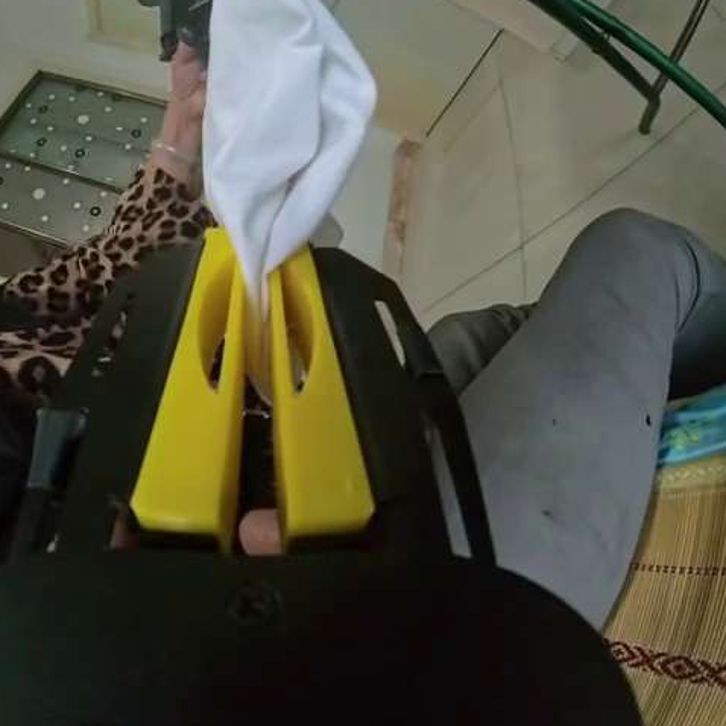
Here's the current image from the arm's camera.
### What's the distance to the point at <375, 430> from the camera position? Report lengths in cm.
I'd estimate 7.7 cm.

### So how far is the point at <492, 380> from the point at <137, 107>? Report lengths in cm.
My estimate is 274.8 cm.

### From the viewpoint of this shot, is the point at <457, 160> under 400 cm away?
Yes.

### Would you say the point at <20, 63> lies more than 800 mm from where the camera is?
Yes.

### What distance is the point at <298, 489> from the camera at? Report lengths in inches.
It's 2.7 in away.

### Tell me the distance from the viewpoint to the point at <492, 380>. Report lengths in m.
Roughly 0.382 m.

